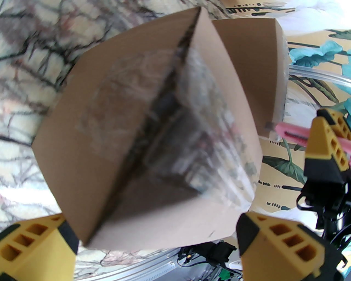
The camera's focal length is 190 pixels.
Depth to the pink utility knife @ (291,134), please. 17.0 cm.
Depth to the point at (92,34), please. 19.3 cm.
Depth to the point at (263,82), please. 25.2 cm.
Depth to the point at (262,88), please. 25.4 cm.
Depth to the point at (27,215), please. 17.1 cm.
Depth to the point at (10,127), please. 14.8 cm.
